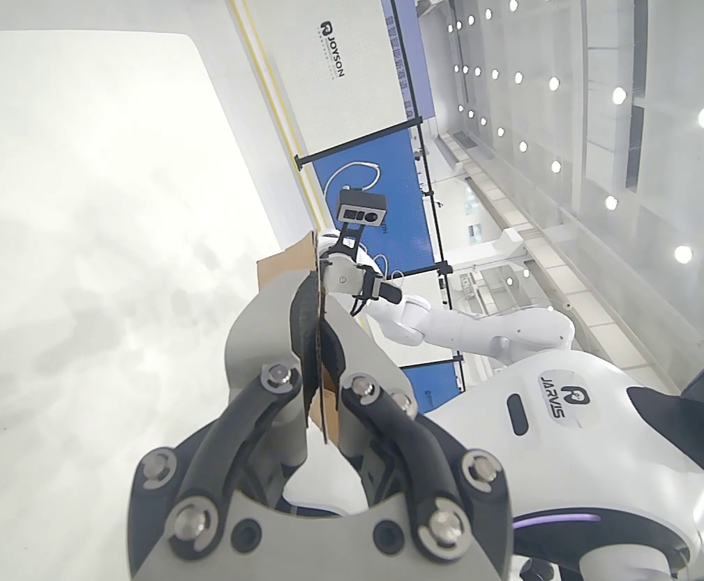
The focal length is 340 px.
Tell me the distance from the camera to pixel (504, 431). (in metres) Leave out the unit. 0.49
Tell me how far into the scene pixel (649, 133) sits, measured from the camera. (in metres) Leave out the unit. 4.03
Give me the range from the camera to pixel (155, 180). (in metres) Leave out the unit. 0.47
What is the depth value of pixel (491, 200)? (in metres) Leave out the unit. 6.82
I'd like the distance from the camera to pixel (566, 81). (in metres) Leave out the unit. 4.89
whether pixel (650, 159) is farther from the viewer than pixel (513, 170)
True or false? False.
